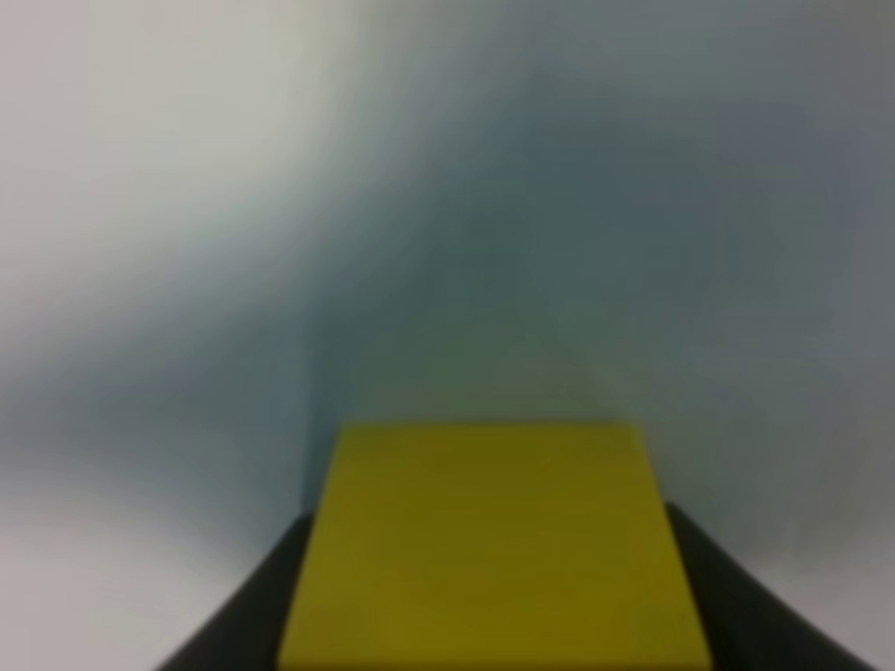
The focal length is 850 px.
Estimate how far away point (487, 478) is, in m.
0.101
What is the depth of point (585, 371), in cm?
11.4
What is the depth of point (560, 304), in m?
0.110
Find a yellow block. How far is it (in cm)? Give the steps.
Pixel: (495, 545)
Edge pixels: (309, 547), (674, 547)
Span in the image = 674 − 309 = 365 px
Actual span ≈ 3.9 cm
Distance = focal length × actual span ÷ span in the image = 850 × 3.9 ÷ 365 = 9.1 cm
